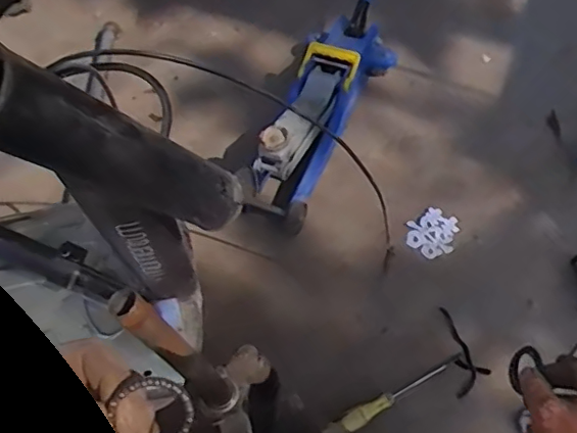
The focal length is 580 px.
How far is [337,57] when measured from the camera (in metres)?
1.184

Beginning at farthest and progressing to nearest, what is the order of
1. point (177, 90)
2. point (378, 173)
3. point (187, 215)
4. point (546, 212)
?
point (177, 90), point (378, 173), point (546, 212), point (187, 215)

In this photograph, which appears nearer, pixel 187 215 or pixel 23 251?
pixel 187 215

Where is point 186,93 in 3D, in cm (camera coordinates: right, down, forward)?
(-24.1, -29.0, 136.9)

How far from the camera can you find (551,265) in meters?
1.039

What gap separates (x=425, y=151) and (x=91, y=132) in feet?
3.270

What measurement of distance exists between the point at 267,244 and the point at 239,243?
0.052 metres

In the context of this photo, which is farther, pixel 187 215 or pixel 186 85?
pixel 186 85

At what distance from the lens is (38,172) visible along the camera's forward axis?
3.818 ft

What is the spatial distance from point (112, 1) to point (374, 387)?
1.165 meters

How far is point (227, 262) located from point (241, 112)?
338 millimetres

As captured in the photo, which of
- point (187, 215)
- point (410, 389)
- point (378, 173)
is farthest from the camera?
point (378, 173)

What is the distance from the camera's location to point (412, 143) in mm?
1242

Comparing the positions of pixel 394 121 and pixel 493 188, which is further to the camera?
pixel 394 121

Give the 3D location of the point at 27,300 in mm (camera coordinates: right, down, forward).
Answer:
(-309, 100, 686)

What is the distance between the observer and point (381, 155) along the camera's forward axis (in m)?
1.243

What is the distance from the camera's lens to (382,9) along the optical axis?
54.16 inches

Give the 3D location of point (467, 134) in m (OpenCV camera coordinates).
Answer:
(0.368, -0.169, 1.202)

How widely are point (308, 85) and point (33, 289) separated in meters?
0.714

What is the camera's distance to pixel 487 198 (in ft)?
3.701

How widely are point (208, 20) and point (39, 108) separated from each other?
47.28 inches

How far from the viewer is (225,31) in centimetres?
137.4

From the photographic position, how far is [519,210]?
3.589ft
